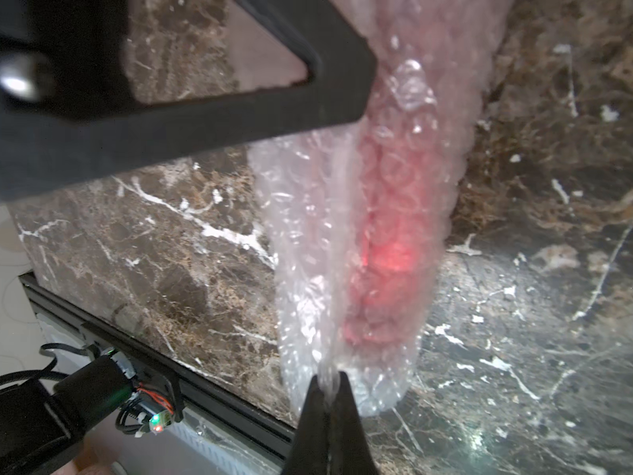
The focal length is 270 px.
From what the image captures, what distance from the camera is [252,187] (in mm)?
179

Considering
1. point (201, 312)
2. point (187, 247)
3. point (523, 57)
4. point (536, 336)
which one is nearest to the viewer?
point (523, 57)

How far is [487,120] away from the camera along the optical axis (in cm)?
10.7

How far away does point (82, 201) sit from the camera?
11.80 inches

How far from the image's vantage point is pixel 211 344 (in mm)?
263

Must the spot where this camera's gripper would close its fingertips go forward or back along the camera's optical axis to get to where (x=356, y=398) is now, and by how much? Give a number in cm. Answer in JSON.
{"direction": "forward", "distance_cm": 3.4}

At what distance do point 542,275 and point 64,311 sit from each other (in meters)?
0.597

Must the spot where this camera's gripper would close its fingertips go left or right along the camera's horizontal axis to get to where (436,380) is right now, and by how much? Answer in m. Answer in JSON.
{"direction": "right", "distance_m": 0.066}

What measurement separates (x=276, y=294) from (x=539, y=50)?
0.183 m

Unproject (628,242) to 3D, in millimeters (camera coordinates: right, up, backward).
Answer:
(121, -2, -97)

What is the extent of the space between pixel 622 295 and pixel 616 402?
2.01 inches

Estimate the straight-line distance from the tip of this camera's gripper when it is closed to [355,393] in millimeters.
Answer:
40

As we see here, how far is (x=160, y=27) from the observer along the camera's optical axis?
17.6 centimetres

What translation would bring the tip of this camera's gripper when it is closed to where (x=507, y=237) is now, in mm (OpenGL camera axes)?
(81, 50, -21)

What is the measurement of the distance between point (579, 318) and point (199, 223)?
237 mm

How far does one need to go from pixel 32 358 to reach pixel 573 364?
0.784 metres

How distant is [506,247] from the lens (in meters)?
0.118

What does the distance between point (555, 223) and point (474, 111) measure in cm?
5.5

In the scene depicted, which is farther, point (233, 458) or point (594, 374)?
point (233, 458)

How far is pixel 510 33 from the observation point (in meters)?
0.096

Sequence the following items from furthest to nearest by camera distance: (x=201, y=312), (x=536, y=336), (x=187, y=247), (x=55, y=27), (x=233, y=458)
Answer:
(x=233, y=458) → (x=201, y=312) → (x=187, y=247) → (x=536, y=336) → (x=55, y=27)

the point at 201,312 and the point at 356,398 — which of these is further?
the point at 201,312

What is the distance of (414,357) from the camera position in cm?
15.1

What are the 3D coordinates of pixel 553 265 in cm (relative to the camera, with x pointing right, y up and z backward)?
(10.3, -1.1, -11.1)

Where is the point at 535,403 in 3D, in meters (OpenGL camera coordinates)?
(0.113, -0.080, -0.132)

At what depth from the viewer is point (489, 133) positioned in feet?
0.355
